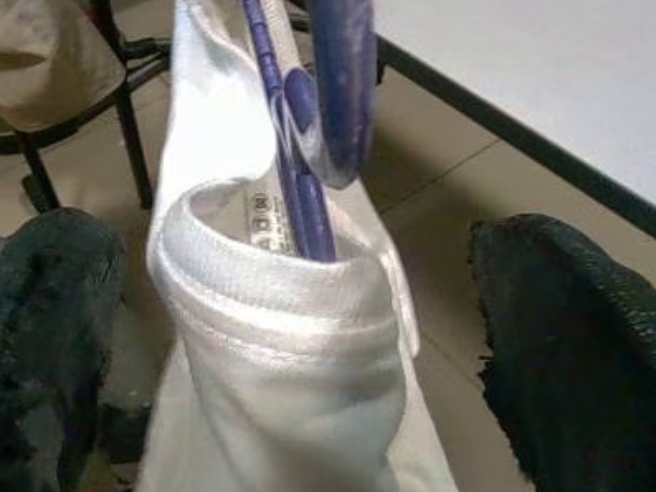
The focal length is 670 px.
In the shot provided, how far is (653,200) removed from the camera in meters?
0.296

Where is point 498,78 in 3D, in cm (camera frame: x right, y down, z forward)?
(8.8, -8.8, 34.9)

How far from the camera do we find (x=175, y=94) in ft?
0.566

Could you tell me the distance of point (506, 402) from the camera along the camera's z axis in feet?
0.301

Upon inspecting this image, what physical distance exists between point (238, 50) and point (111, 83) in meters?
0.806

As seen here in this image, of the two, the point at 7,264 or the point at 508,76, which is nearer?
the point at 7,264

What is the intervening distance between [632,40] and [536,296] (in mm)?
338

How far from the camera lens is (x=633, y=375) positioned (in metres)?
0.069

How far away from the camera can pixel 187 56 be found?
0.570 feet

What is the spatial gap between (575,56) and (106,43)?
27.49 inches

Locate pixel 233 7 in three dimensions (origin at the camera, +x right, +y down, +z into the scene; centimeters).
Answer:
(-2.6, -6.4, 17.0)

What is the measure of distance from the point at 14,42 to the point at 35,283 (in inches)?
31.37

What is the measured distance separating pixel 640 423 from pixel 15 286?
2.59 inches

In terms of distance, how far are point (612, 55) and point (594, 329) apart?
32.9cm

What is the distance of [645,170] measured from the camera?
1.004 feet

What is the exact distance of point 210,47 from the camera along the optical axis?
0.167 m

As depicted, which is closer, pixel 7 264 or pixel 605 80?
pixel 7 264

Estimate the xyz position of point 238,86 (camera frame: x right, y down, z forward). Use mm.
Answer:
(-23, -40, 159)

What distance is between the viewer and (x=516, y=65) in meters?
0.356

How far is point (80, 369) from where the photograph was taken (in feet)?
0.246
